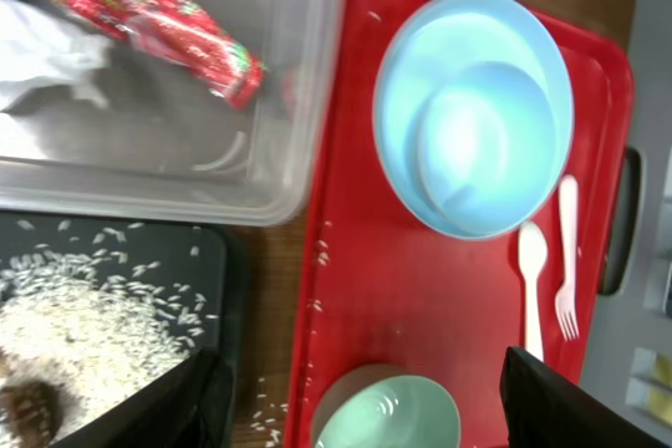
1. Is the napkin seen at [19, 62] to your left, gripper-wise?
yep
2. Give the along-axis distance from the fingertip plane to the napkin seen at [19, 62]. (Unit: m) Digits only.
0.133
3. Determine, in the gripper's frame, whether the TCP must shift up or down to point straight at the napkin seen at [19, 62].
up
